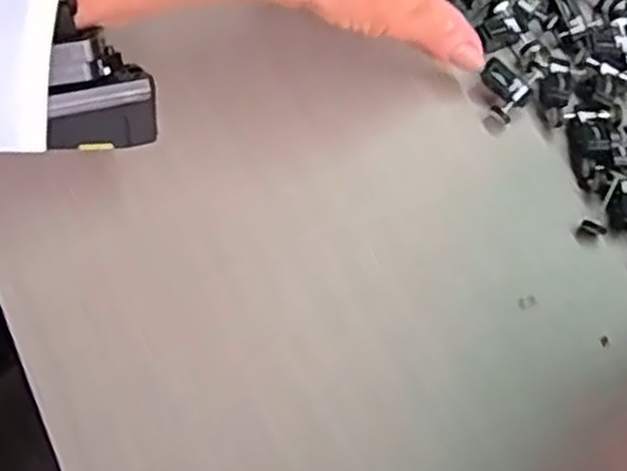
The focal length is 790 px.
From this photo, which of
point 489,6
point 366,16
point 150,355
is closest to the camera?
point 366,16

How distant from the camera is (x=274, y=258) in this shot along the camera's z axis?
1.133 ft

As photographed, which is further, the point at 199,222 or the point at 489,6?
the point at 489,6

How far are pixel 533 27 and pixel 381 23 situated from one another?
0.102m

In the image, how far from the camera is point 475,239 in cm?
34.0

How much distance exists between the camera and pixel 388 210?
1.130ft

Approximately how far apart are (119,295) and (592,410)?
0.646 feet

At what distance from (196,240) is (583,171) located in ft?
0.571

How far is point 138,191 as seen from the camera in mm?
342

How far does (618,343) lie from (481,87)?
130mm

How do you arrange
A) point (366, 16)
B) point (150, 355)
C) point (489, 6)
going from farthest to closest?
point (489, 6) > point (150, 355) > point (366, 16)

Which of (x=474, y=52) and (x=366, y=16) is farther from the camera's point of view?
(x=474, y=52)

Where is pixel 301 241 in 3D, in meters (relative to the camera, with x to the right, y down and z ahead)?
(-0.005, 0.001, 0.345)

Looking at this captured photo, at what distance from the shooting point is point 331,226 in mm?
346

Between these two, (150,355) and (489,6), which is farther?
(489,6)

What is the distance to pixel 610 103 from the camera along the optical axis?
1.171ft

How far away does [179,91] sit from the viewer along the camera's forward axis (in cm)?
35.7

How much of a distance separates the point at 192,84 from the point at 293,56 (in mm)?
48

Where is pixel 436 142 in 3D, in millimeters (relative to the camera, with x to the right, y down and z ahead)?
(55, -42, 347)

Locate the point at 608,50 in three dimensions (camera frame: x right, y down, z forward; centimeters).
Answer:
(14.2, -8.9, 36.8)

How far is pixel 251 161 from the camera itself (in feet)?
1.148

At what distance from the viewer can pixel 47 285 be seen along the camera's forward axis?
13.09 inches

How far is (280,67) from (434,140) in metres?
0.079
